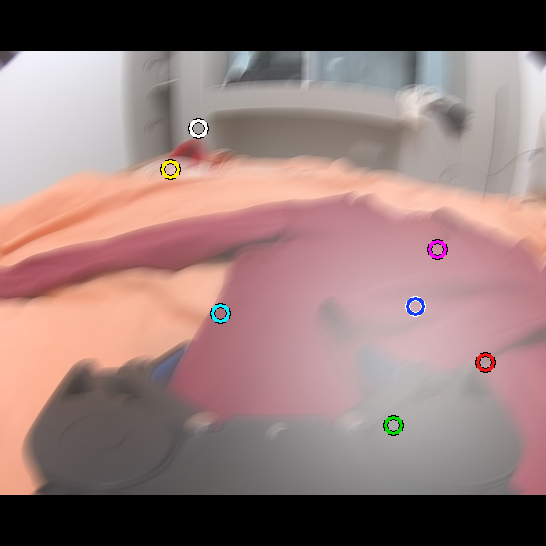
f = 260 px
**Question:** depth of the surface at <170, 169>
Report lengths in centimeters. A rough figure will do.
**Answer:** 79

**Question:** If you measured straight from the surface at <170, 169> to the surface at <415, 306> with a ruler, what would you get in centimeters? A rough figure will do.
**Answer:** 90

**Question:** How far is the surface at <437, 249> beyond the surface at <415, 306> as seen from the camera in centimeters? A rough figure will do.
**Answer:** 11

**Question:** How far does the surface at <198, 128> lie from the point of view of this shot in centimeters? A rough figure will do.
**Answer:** 156

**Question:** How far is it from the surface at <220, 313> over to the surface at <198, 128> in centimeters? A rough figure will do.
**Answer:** 192

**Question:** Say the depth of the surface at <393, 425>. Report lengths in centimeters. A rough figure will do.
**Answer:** 6

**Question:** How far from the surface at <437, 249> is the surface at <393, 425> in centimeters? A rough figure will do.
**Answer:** 31

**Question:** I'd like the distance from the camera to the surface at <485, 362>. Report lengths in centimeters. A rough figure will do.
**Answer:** 14

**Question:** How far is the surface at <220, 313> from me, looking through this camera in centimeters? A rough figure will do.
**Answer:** 16

